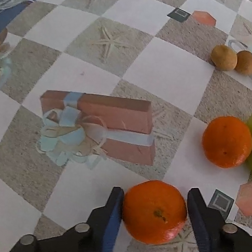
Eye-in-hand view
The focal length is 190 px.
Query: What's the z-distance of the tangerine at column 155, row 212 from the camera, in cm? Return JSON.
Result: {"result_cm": 9.4}
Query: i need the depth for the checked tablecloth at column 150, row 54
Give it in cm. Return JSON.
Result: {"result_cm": 16.7}
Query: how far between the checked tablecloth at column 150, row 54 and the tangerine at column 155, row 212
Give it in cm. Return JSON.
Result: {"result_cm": 13.4}
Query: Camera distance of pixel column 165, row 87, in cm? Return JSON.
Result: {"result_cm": 15.5}
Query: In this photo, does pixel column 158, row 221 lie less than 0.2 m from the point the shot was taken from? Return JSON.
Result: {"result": true}
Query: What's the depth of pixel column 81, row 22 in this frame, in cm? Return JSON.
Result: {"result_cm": 18.2}
